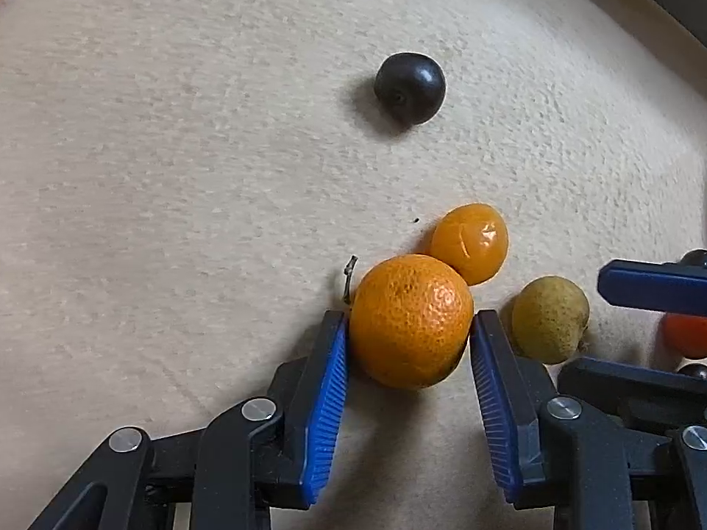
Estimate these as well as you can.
The real-world width of the small orange fruit seen at (413, 307) is close to three centimetres.
The tan cloth is at a depth of ten centimetres.
